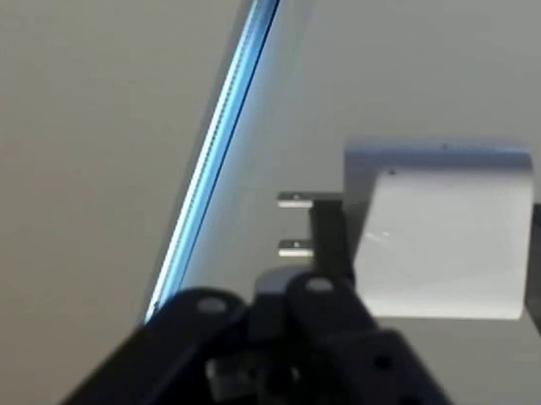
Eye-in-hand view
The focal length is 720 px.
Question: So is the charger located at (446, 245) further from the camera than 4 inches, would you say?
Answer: Yes

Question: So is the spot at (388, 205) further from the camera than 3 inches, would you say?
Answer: Yes

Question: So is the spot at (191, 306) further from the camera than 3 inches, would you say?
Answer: Yes

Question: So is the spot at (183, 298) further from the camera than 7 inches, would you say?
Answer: No

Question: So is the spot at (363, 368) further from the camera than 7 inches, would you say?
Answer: No

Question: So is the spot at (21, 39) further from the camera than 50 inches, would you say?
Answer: No

